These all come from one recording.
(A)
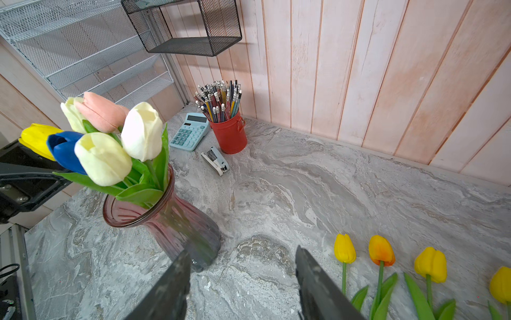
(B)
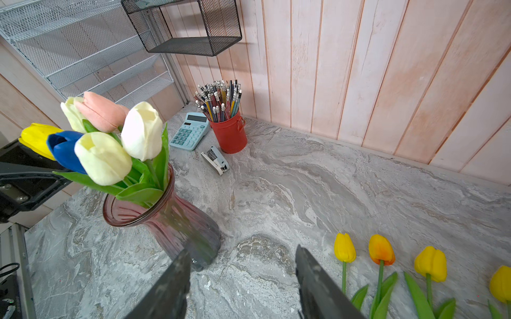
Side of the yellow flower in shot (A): right.
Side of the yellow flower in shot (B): right.
